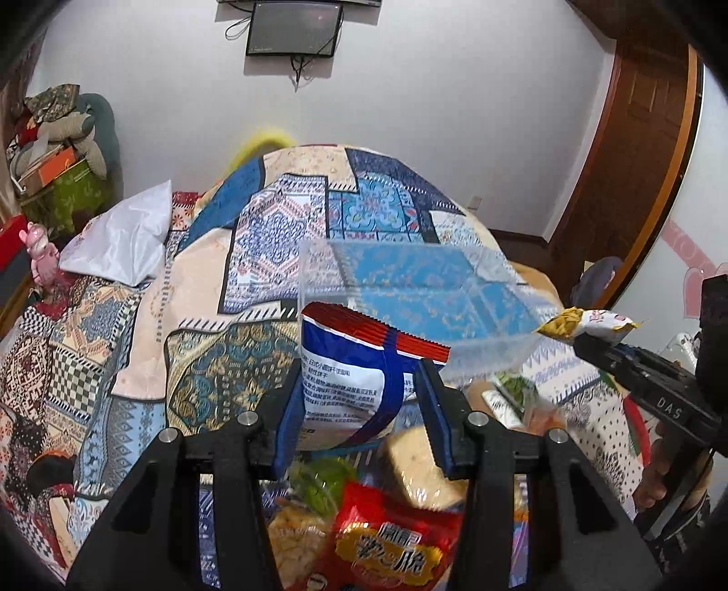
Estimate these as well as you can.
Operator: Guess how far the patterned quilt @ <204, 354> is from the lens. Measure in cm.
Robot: Close to 25.3 cm.
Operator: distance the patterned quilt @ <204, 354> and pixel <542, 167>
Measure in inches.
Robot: Looks like 82.6 in.
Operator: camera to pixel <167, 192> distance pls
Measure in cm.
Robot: It's roughly 65.6 cm from the lens.
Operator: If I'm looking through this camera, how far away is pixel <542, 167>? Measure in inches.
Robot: Depth: 59.4 in.
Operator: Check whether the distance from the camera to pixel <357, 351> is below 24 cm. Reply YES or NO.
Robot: YES
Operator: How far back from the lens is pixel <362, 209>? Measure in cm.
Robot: I'd say 53.5 cm.
